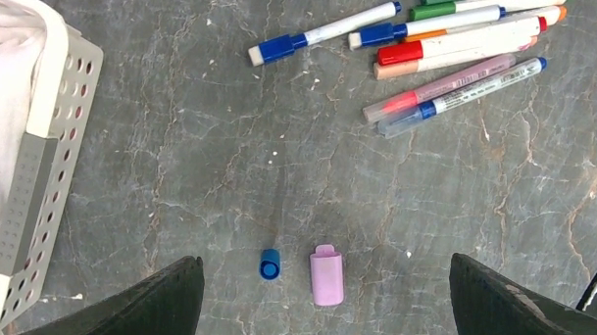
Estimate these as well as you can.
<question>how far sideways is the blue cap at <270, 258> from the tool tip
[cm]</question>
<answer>left 4.1 cm</answer>
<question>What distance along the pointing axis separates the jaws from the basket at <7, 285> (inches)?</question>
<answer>about 1.4 in</answer>
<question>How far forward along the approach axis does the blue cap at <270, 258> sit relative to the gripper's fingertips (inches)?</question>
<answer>about 3.5 in</answer>
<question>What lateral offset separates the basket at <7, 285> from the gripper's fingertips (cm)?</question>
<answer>left 17.5 cm</answer>
